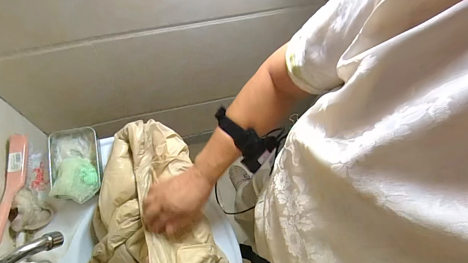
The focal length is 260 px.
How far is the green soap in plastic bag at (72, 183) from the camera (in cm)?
52.1
